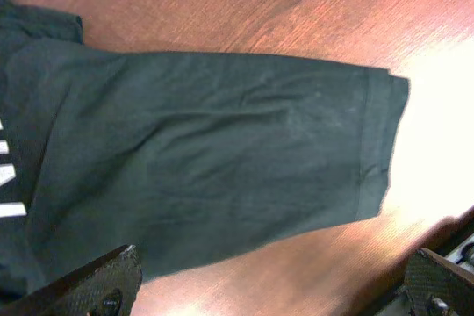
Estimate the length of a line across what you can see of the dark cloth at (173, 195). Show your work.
True size ≈ 27.4 cm
Endpoints: (159, 275), (199, 53)
Size in pixels = sqrt((199 - 159)^2 + (275 - 53)^2) = 226 px
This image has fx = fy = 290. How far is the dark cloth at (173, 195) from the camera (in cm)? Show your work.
Depth = focal length * true size / size in pixels = 290 * 27.4 / 226 = 35.2 cm
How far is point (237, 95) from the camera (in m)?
0.32
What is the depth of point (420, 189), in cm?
33.6
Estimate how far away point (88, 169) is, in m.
0.34
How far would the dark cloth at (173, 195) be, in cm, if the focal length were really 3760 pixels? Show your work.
Depth = focal length * true size / size in pixels = 3760 * 27.4 / 226 = 455.9 cm
